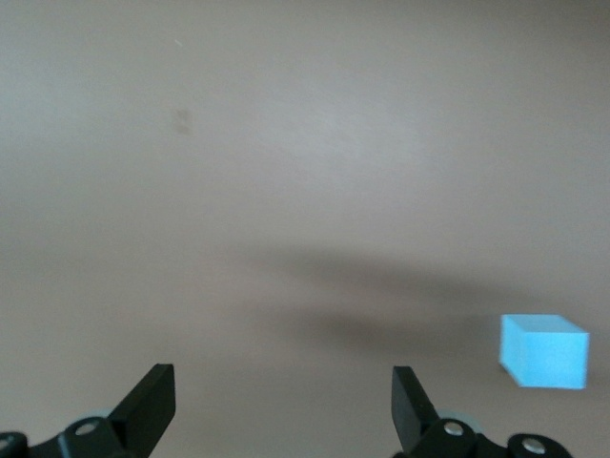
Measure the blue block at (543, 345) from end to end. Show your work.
True size ≈ 8.0 cm
Endpoints: (542, 387), (545, 314)
Apparent size = √((545 − 542)² + (387 − 314)²) = 73 px
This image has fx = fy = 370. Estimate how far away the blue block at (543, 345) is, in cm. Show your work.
Distance from the camera = focal length × true size / apparent size = 370 × 8.0 / 73 = 40.5 cm
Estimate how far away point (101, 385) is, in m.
0.519
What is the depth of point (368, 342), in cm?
45.8
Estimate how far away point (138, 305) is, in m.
0.492
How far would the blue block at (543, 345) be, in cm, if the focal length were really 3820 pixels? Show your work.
Distance from the camera = focal length × true size / apparent size = 3820 × 8.0 / 73 = 418.6 cm
